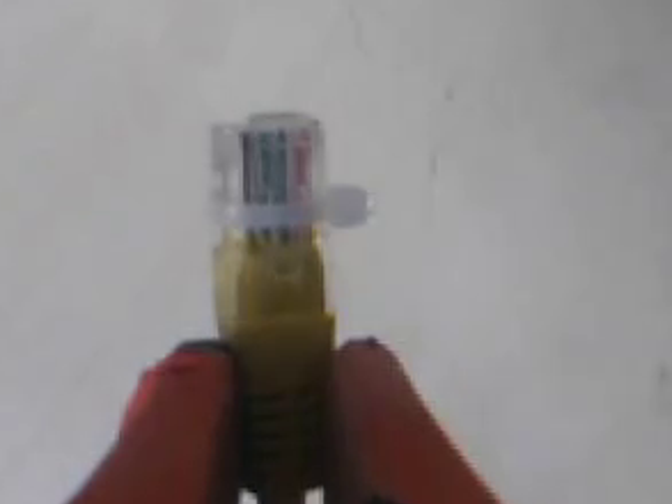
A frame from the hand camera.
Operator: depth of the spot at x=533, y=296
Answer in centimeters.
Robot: 20.5 cm
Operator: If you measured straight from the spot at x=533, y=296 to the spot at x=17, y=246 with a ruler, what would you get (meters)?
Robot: 0.102 m
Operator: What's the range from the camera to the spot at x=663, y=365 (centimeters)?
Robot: 20.1 cm
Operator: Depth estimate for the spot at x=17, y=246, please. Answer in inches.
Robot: 8.9 in
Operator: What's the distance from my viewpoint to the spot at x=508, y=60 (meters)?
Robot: 0.202 m
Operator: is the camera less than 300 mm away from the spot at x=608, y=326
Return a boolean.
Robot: true
